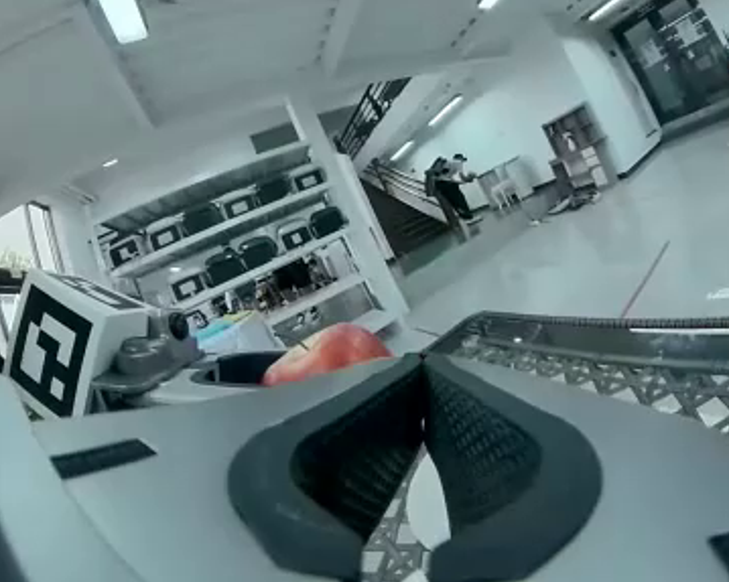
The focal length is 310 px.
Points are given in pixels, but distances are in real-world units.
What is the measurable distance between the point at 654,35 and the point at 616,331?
6759 millimetres

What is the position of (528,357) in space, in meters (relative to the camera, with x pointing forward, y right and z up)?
(0.410, 0.229, -0.106)

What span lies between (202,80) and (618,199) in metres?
4.856

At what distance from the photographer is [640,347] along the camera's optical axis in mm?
271

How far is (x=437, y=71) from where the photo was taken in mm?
3592

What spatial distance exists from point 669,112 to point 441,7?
15.643ft

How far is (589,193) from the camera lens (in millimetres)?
3478

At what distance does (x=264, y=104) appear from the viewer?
295.1cm

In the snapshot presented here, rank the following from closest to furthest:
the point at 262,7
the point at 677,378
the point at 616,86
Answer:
the point at 677,378
the point at 262,7
the point at 616,86

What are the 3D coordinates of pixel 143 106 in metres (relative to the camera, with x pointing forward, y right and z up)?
(2.331, -2.203, 1.569)

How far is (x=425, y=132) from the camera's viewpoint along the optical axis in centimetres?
507.1

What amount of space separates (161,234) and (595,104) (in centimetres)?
563.4

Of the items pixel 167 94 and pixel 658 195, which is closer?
pixel 658 195

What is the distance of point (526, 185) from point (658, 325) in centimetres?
558.3

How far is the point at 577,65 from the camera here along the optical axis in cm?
305.7

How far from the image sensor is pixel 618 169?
333.3 cm

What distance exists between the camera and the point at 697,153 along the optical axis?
2201 mm

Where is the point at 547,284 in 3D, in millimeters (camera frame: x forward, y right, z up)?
(2137, 1396, -11)

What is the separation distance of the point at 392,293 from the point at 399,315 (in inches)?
9.72

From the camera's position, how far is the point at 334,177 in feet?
9.804

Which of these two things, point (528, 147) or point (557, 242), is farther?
point (528, 147)

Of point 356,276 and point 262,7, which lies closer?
point 262,7

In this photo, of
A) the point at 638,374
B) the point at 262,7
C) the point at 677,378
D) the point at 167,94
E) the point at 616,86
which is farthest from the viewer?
the point at 616,86
